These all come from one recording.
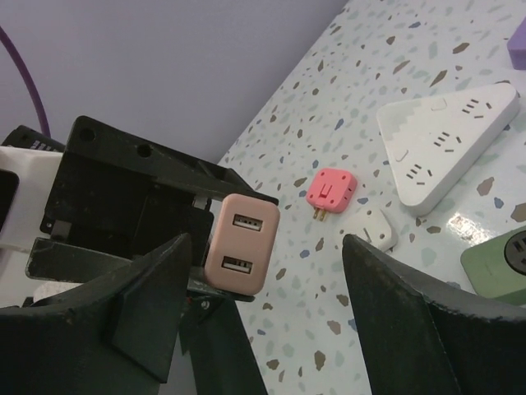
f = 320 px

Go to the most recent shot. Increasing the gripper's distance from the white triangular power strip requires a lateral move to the left.
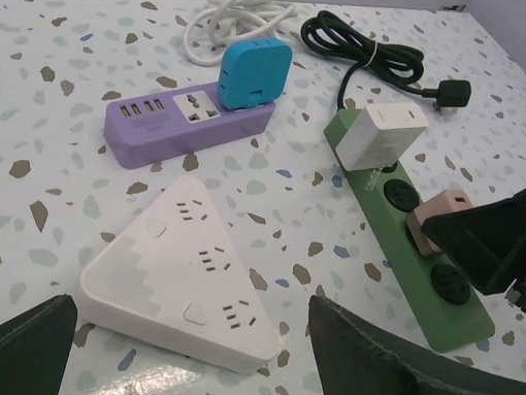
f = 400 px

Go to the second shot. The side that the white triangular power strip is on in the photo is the left.
